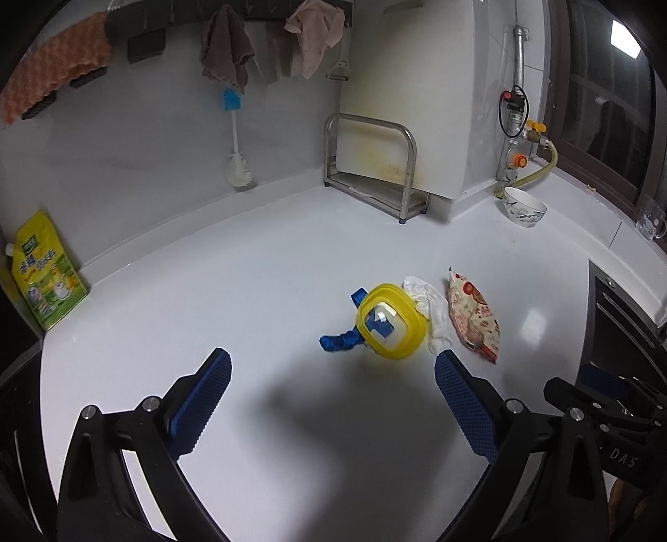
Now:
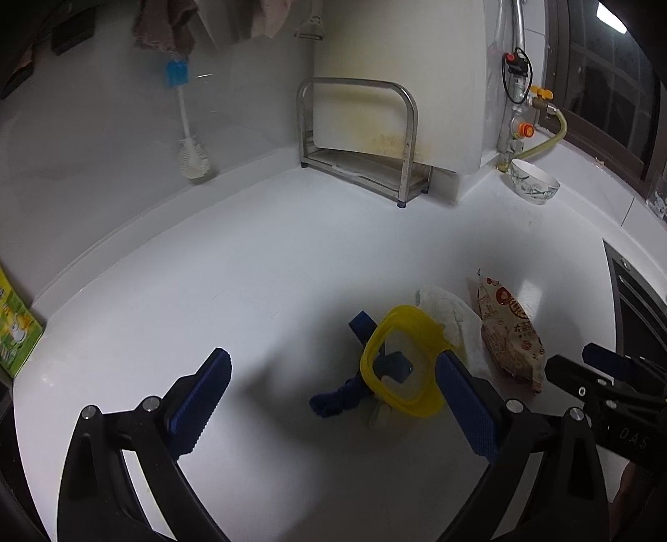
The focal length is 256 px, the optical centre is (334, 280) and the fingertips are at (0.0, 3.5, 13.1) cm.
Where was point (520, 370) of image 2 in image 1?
[478, 341]
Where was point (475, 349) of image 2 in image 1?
[440, 322]
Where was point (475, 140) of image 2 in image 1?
[461, 172]
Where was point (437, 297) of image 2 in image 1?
[415, 284]
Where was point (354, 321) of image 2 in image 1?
[355, 294]
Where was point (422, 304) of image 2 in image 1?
[405, 288]
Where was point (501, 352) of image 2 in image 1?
[465, 329]
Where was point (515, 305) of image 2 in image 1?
[477, 294]
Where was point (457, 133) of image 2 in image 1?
[446, 166]
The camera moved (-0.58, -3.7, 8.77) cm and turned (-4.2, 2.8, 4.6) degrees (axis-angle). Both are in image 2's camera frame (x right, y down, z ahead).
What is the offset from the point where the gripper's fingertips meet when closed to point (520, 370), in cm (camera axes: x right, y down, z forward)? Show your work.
Match in image 1: (478, 341)
Lens distortion: too large to triangulate
Estimated depth ≈ 15.5 cm
Right of the camera ≈ 14.9 cm
Down from the camera ≈ 7.2 cm
From the fingertips = (right, down, depth) - fingertips = (14.9, 7.2, 15.5) - (0.0, 3.5, 13.1) = (14.9, 3.7, 2.4) cm
Between the fingers? no
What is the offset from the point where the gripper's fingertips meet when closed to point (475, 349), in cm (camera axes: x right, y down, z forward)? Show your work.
Match in image 1: (440, 322)
Lens distortion: too large to triangulate
Estimated depth ≈ 16.4 cm
Right of the camera ≈ 10.4 cm
Down from the camera ≈ 5.1 cm
From the fingertips = (right, down, depth) - fingertips = (10.4, 5.1, 16.4) - (0.0, 3.5, 13.1) = (10.4, 1.6, 3.3) cm
Between the fingers? no
